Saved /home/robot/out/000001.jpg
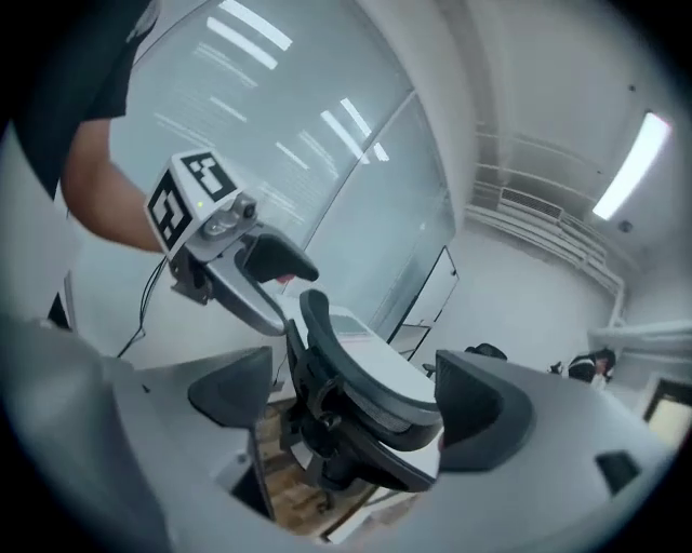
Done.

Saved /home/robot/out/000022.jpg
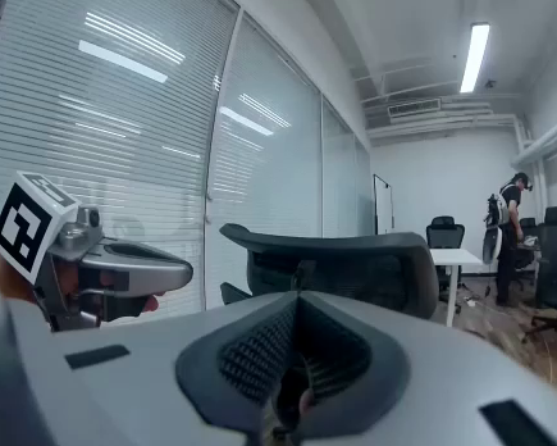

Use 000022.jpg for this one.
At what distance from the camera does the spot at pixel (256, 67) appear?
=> Estimated at 1.06 metres.
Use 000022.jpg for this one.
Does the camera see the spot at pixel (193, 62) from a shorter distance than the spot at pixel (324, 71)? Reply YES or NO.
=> YES
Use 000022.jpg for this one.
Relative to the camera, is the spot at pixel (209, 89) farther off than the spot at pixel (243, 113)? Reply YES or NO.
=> NO
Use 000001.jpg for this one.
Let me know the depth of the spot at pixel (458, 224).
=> About 2.27 metres.
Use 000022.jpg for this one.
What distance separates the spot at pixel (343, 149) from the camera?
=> Depth: 2.20 metres.
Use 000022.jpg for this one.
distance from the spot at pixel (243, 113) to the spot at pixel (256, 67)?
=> Looks like 0.42 metres.
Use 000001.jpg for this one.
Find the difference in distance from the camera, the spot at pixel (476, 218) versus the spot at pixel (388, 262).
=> The gap is 0.87 metres.
